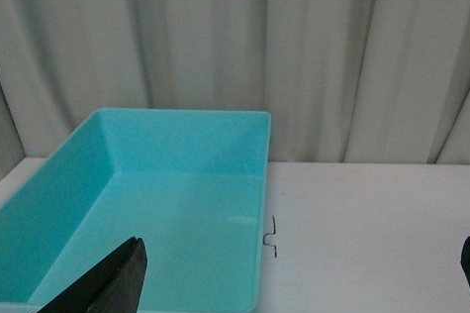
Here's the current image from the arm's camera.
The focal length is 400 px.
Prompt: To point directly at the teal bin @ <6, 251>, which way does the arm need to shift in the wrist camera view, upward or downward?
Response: down

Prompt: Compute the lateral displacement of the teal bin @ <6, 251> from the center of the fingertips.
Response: left: 9.7 in

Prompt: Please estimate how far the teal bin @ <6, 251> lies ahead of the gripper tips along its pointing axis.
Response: approximately 7.7 in

